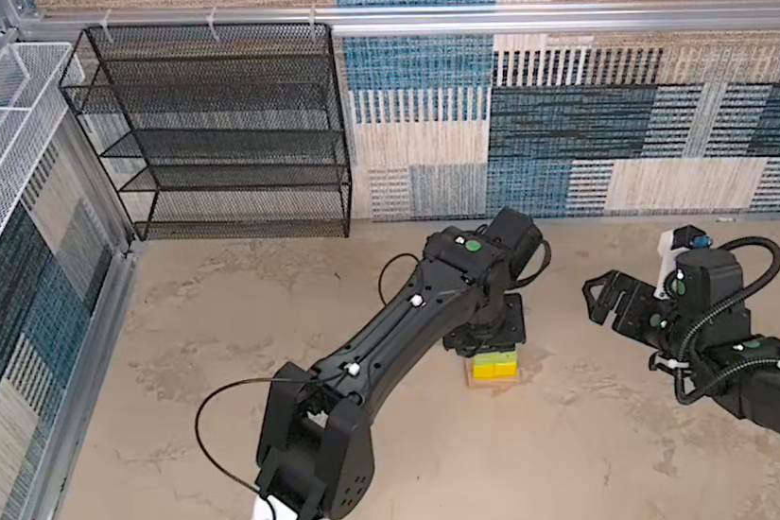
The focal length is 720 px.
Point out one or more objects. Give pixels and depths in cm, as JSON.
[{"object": "natural wood block", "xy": [473, 381], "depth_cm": 102.3}, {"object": "black mesh wire shelf", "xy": [212, 130], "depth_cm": 112.0}]
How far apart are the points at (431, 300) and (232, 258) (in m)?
0.619
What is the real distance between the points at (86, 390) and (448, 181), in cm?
64.9
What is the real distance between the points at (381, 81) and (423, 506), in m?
0.607
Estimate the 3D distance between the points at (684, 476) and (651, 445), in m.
0.056
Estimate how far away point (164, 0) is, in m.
0.947
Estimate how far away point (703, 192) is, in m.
1.238
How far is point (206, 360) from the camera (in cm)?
107.0
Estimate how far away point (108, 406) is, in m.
1.044
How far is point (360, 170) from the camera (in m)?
1.187
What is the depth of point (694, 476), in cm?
94.1
